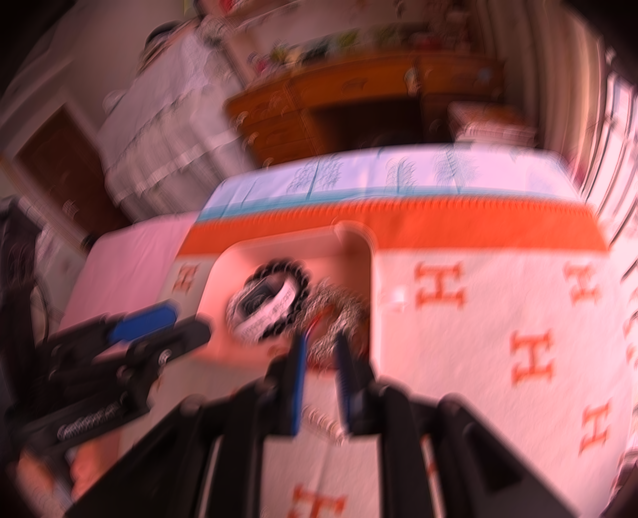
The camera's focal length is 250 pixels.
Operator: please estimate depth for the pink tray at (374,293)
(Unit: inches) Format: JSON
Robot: {"result_in": 6.8}
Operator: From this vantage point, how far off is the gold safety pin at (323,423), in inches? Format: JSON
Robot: {"result_in": 6.8}
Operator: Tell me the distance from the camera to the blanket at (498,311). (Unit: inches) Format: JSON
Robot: {"result_in": 6.7}
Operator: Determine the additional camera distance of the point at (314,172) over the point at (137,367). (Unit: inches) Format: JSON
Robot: {"result_in": 11.1}
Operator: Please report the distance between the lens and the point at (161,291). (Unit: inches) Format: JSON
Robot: {"result_in": 13.7}
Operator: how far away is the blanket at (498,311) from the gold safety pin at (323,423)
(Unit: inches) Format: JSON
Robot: {"result_in": 7.0}
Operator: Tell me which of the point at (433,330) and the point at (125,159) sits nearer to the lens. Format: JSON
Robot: {"result": "point at (433,330)"}
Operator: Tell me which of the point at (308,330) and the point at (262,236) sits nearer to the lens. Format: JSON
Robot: {"result": "point at (308,330)"}
